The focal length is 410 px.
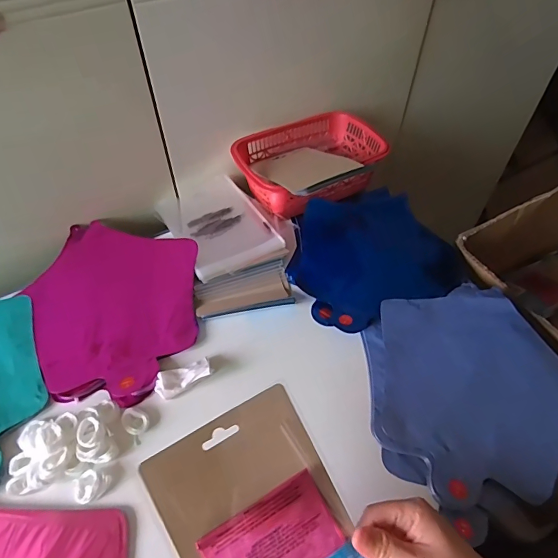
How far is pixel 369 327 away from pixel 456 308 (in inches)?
4.66

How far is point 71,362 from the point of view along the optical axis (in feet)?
1.509

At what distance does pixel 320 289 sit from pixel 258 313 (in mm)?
87

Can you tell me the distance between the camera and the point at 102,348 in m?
0.469

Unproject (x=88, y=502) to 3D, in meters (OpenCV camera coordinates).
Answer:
(-0.174, 0.203, 0.373)

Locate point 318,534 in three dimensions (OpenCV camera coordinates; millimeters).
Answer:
(28, 181, 290)

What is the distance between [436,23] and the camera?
109.2 centimetres

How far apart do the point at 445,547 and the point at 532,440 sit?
0.629 ft

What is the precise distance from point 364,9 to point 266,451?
691 mm

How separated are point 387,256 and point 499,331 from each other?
0.183 metres

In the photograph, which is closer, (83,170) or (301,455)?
(301,455)

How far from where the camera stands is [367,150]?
2.168 ft

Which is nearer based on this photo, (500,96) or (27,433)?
(27,433)

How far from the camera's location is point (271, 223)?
0.609 m

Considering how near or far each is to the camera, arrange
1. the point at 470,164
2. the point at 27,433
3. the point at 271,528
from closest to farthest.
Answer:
the point at 271,528
the point at 27,433
the point at 470,164

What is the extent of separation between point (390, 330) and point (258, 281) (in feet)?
0.588

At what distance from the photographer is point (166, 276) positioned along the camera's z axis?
525 mm

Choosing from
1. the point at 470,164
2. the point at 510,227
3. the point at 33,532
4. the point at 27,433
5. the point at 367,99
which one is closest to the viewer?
the point at 33,532

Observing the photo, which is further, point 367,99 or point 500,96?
point 500,96

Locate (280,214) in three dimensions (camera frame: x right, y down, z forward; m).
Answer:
(0.002, -0.094, 0.594)

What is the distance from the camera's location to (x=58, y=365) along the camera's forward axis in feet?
1.508

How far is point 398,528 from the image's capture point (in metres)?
0.305

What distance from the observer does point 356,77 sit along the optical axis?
0.740 meters
